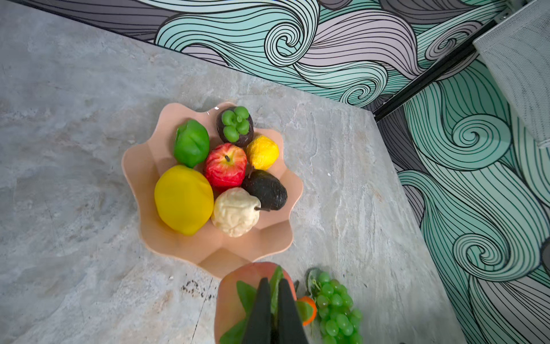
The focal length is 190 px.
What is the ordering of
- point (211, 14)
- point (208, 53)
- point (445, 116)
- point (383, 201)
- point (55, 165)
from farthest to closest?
1. point (445, 116)
2. point (383, 201)
3. point (208, 53)
4. point (211, 14)
5. point (55, 165)

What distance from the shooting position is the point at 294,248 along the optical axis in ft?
1.178

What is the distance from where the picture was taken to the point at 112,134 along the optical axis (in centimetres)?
29.0

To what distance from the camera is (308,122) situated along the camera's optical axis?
1.716 feet

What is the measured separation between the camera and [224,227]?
263 millimetres

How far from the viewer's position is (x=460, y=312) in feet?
1.800

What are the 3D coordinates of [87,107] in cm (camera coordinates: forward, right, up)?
(28.9, -27.5, 9.7)

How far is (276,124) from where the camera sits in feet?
1.516

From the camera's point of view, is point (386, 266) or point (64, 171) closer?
point (64, 171)

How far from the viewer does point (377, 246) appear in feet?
1.526

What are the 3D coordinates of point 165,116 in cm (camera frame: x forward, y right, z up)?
(27.3, -15.0, 8.0)

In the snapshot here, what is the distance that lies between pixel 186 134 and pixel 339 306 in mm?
340

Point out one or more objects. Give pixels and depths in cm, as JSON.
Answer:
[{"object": "fruit bowl", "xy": [208, 256], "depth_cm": 25.2}, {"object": "green cap", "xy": [235, 125], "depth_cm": 28.6}]

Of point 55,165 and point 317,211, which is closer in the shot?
point 55,165

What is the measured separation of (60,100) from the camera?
275mm

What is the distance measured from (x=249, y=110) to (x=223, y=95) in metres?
0.062

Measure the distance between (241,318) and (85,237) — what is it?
25.0 cm

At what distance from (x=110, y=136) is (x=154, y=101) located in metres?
0.093
